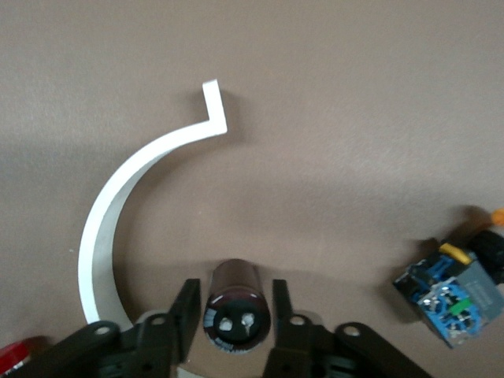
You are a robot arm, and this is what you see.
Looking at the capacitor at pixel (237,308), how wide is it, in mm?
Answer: Probably around 26 millimetres.
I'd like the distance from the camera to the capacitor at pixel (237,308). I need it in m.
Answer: That's 0.127 metres.
